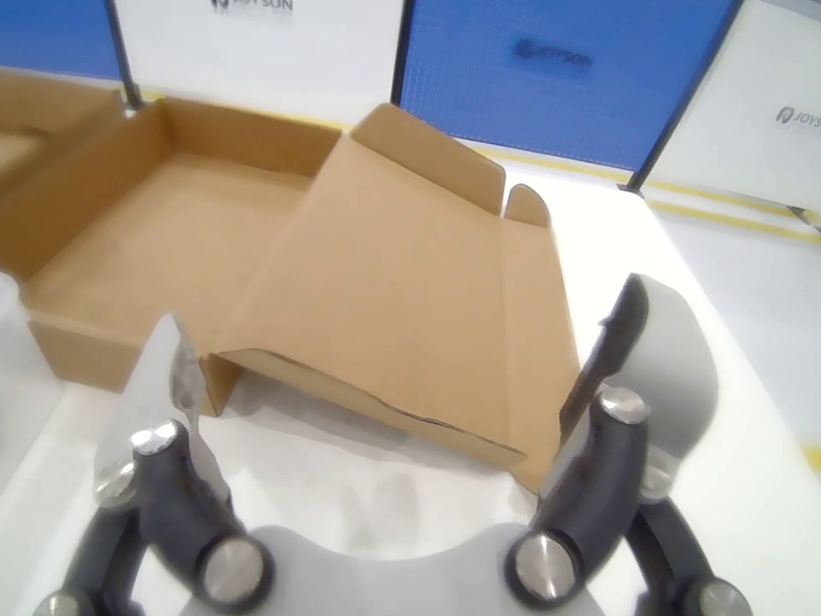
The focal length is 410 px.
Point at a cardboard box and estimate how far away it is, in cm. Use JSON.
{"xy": [363, 270], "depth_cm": 32.9}
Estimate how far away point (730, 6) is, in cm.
189.9
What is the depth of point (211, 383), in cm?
25.0
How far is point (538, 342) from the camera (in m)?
0.362
